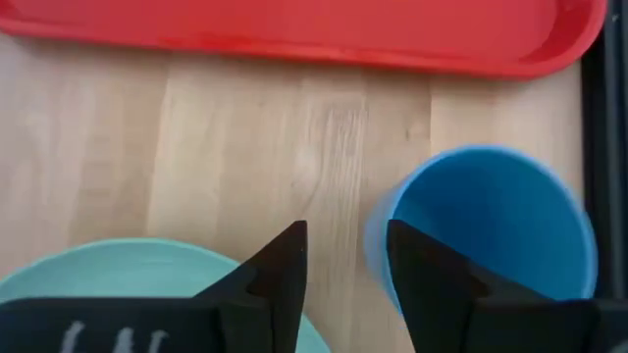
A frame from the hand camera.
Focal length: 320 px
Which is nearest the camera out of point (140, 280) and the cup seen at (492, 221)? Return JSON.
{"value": "cup seen at (492, 221)"}
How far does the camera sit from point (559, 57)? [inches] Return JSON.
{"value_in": 8.2}
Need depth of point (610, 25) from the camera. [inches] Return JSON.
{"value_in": 8.5}
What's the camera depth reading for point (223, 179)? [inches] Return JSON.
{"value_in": 8.3}
